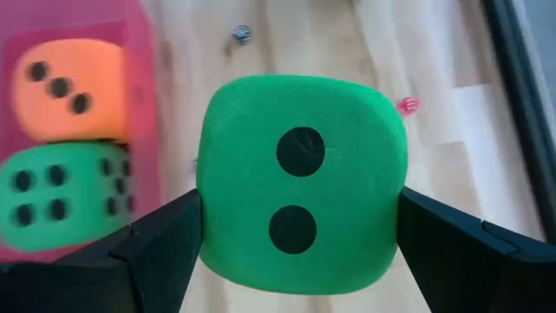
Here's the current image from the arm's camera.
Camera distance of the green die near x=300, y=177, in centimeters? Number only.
9.8
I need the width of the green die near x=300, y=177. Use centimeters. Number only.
7.1
